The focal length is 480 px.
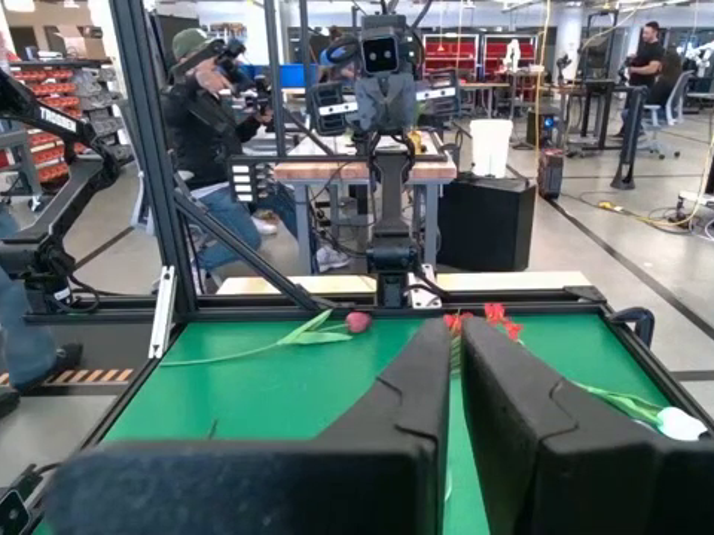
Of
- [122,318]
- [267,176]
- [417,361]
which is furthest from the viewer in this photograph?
[267,176]

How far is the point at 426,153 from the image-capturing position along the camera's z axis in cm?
217.3

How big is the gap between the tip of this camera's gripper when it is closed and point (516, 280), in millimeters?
906

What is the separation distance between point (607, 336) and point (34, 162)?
4.865 m

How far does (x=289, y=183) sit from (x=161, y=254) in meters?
1.457

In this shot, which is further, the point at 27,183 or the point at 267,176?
the point at 27,183

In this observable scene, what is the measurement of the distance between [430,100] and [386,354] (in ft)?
1.258

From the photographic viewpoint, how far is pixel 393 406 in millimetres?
66

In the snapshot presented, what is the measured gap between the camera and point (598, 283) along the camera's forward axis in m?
2.759

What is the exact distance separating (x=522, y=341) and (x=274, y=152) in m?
1.894

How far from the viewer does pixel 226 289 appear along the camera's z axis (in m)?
1.001

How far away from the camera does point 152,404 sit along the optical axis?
0.673 meters

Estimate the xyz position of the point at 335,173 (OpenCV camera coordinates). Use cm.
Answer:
(-9.0, -42.0, 214.1)

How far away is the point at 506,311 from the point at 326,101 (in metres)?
0.480

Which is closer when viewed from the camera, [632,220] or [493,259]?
[493,259]

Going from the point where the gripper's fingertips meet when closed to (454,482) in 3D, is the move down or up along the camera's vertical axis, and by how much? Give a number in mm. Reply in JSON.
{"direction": "down", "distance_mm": 216}

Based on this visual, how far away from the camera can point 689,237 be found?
132.73 inches

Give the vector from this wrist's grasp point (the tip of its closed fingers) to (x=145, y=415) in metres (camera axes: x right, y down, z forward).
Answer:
(-0.296, 0.176, 0.546)

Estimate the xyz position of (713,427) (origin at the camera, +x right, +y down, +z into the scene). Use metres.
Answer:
(0.422, 0.190, 0.526)

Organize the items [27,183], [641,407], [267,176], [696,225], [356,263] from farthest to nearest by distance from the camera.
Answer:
1. [27,183]
2. [696,225]
3. [356,263]
4. [267,176]
5. [641,407]

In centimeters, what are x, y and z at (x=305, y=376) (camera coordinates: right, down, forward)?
(-7.3, 16.0, 71.3)

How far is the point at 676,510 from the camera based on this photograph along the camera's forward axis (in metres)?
0.034

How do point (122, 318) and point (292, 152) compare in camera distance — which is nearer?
point (122, 318)

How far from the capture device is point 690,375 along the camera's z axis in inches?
75.13

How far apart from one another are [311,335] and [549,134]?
5.051 meters

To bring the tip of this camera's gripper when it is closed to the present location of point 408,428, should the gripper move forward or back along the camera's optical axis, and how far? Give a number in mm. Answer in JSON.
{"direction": "back", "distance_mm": 48}

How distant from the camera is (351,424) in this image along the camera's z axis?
62 millimetres
